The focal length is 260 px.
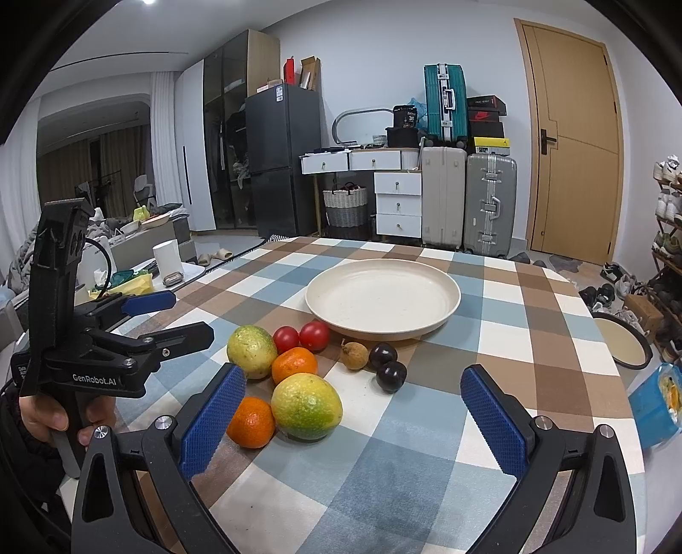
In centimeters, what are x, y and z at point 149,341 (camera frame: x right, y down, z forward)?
(-10.5, 2.4, 10.3)

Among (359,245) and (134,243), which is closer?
(359,245)

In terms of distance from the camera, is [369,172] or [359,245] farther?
[369,172]

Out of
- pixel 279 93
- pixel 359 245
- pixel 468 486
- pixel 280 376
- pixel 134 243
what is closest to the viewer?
pixel 468 486

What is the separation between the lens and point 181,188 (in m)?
2.832

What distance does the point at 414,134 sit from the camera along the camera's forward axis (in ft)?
5.246

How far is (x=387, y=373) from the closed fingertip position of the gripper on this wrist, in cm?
8.8

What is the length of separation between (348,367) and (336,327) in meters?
0.045

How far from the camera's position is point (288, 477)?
0.472 ft

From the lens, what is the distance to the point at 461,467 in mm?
142

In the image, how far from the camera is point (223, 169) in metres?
2.441

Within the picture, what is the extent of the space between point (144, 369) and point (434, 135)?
1.949 meters

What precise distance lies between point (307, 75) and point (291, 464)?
2.863 meters

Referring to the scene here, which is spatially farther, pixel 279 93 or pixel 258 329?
pixel 279 93

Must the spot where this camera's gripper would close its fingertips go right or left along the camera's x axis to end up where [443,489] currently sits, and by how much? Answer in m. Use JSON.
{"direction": "right", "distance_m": 0.058}

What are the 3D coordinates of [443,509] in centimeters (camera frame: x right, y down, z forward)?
(5.7, 13.5, 11.5)

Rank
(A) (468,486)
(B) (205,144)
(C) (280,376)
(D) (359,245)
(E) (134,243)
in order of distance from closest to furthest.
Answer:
(A) (468,486)
(C) (280,376)
(D) (359,245)
(E) (134,243)
(B) (205,144)

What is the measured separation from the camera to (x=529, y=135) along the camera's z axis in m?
1.457

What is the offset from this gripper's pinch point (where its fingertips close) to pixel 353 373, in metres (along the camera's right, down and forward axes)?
(-0.001, 0.037, 0.109)

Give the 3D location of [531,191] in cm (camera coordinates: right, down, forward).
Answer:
(147.9, -85.9, 167.6)

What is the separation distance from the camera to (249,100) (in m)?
1.809

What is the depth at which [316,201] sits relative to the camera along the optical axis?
7.458 ft

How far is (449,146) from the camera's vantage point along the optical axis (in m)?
1.541

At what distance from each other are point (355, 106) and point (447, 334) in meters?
2.394

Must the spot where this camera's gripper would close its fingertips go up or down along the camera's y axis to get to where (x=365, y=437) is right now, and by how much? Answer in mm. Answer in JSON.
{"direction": "down", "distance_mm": 70}

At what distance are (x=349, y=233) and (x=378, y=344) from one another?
6.368ft

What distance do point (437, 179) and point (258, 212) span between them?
1701 mm
